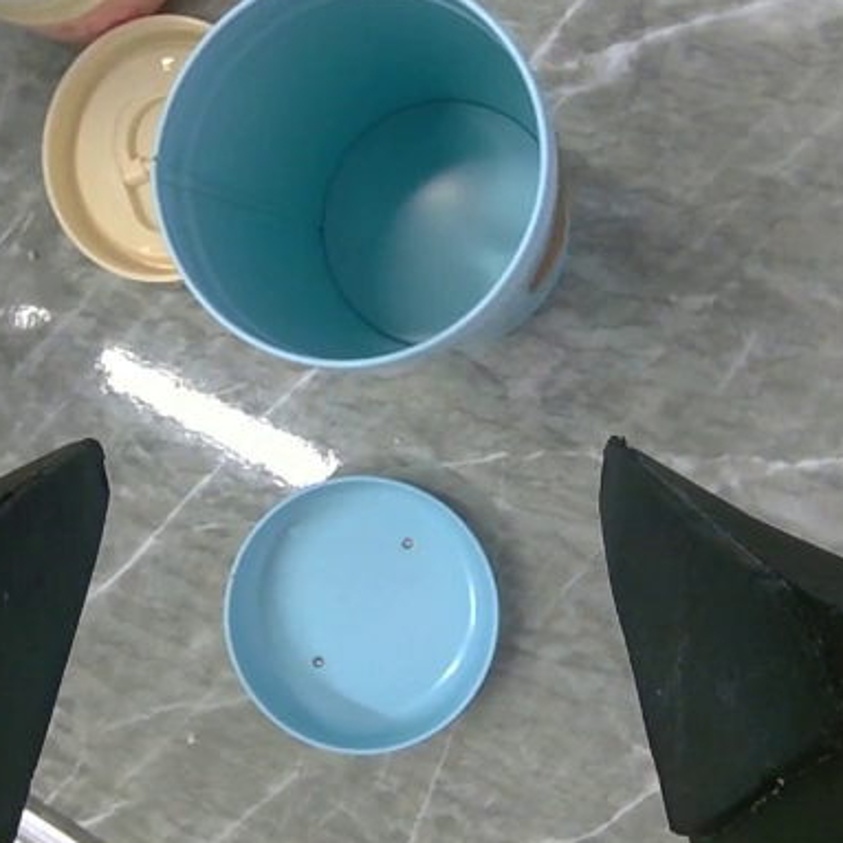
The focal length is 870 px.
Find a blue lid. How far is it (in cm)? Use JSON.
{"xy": [364, 593], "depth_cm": 37.5}
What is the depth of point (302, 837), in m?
0.401
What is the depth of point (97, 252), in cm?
39.6
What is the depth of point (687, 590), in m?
0.106
